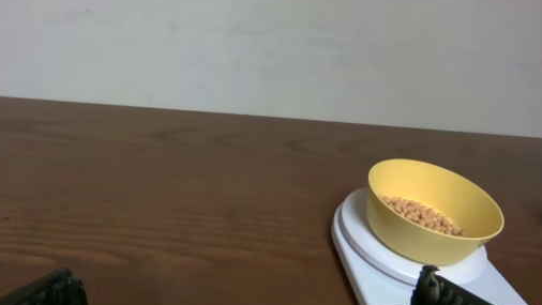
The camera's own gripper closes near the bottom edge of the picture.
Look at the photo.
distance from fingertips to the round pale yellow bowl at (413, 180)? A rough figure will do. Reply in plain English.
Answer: I estimate 33 cm.
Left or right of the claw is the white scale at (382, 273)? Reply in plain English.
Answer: Looks like right.
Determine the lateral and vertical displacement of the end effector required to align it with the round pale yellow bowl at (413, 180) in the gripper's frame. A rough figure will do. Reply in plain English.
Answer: Shift 17 cm to the right and 10 cm down.
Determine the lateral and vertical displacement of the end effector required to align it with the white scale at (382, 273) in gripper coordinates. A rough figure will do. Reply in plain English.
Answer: The alignment correction needed for the white scale at (382, 273) in gripper coordinates is 12 cm to the right and 14 cm down.
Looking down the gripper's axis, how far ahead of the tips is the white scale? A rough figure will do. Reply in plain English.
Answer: Around 16 cm to go.
